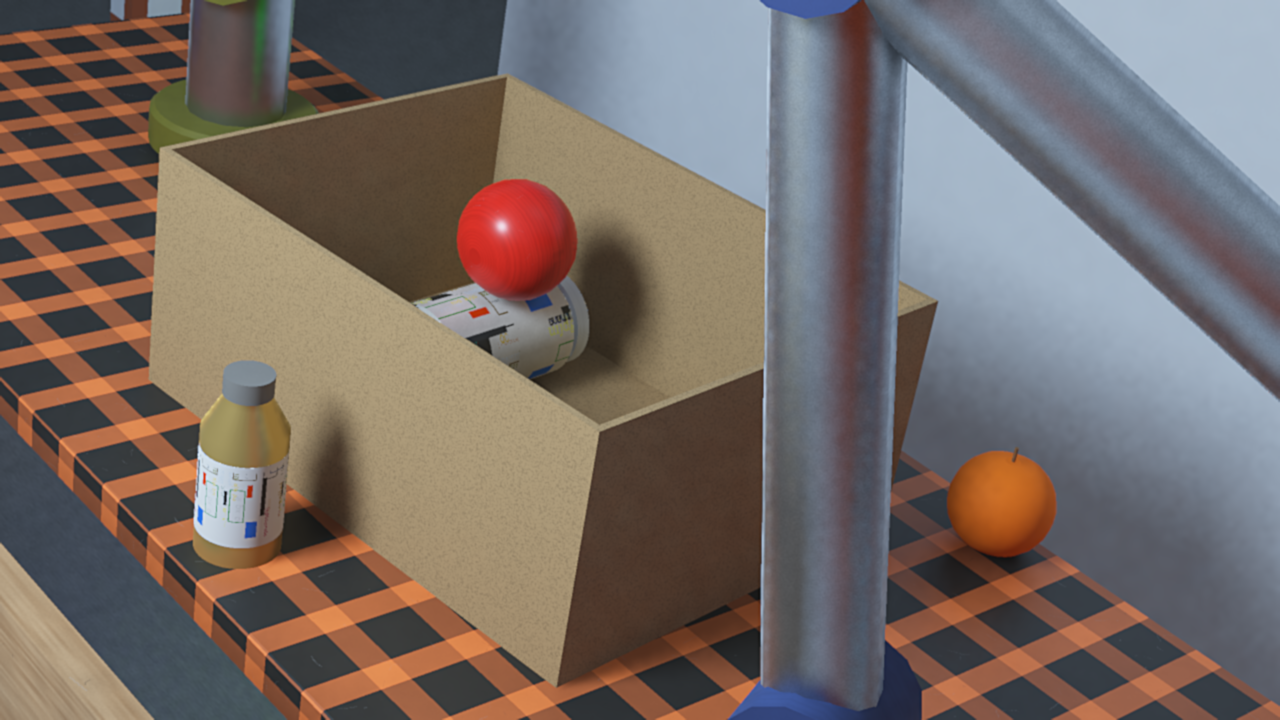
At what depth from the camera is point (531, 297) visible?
1.416 metres

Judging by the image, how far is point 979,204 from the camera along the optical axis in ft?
6.013

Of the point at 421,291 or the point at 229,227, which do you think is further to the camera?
the point at 421,291

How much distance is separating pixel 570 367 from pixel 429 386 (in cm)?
31.9

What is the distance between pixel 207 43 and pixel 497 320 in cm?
42.9

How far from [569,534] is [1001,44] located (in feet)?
1.400

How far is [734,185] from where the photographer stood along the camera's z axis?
2.069 meters

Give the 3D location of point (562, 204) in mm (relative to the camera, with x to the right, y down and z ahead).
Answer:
(-52, -104, 1410)

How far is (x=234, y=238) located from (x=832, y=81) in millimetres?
555

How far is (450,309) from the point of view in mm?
1409

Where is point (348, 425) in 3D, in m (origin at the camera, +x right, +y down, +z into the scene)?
(-0.175, 0.039, 1.273)

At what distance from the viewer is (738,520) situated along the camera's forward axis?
4.136ft

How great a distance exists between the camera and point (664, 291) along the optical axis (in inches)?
58.27

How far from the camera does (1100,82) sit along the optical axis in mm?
839

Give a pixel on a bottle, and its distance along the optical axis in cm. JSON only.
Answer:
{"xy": [242, 471], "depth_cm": 121.6}

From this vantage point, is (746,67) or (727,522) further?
(746,67)

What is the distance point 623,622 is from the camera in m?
1.218

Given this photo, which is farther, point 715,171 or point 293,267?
point 715,171
